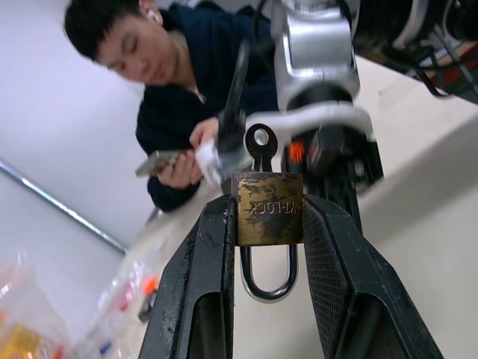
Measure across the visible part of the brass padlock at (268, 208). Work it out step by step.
True size ≈ 2.4 cm
Edge pixels: (266, 172), (270, 244)
Size in pixels = √((270 − 266)² + (244 − 172)²) = 72 px
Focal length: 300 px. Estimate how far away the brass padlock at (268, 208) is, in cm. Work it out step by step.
Distance from the camera = focal length × true size ÷ size in pixels = 300 × 2.4 ÷ 72 = 10.0 cm
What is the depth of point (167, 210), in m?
0.861
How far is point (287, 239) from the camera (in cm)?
9.9
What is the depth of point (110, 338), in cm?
51.9
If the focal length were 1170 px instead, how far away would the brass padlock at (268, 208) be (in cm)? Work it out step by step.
Distance from the camera = focal length × true size ÷ size in pixels = 1170 × 2.4 ÷ 72 = 39.0 cm
